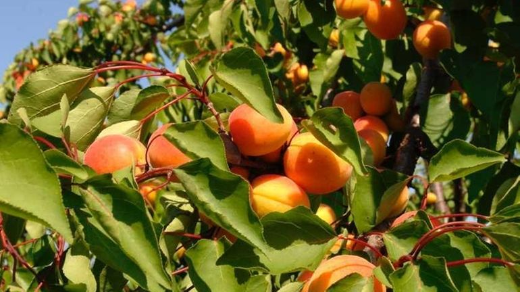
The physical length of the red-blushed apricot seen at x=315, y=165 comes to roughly five centimetres.
